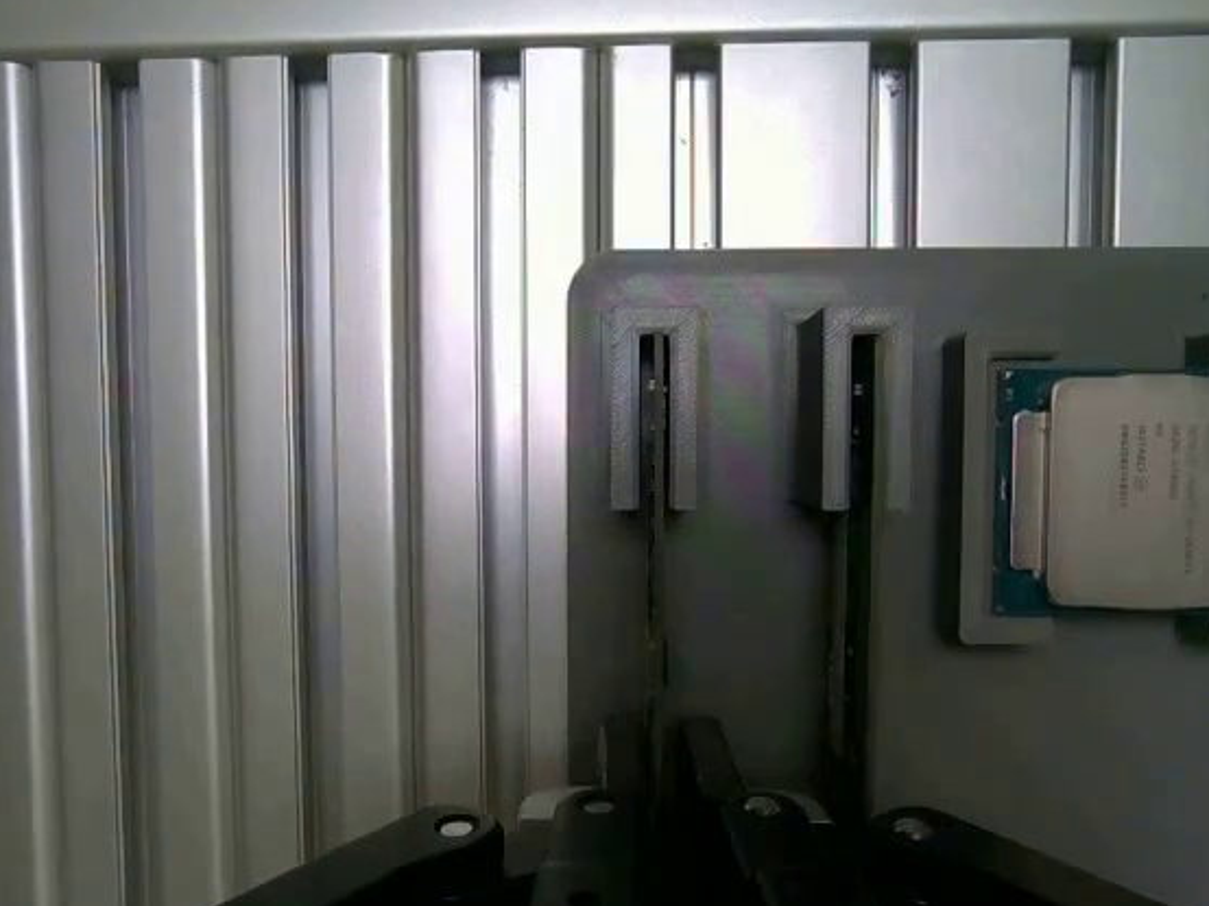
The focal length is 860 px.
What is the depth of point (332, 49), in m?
0.179
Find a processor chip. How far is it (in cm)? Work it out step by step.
Position in the image: (1155, 450)
Endpoints: (1155, 374), (1155, 608)
Size in the image = 608 - 374 = 234 px
True size: about 4.2 cm
Distance from the camera = focal length * true size / size in the image = 860 * 4.2 / 234 = 15.4 cm
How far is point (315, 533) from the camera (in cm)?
18.6
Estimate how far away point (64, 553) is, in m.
0.186
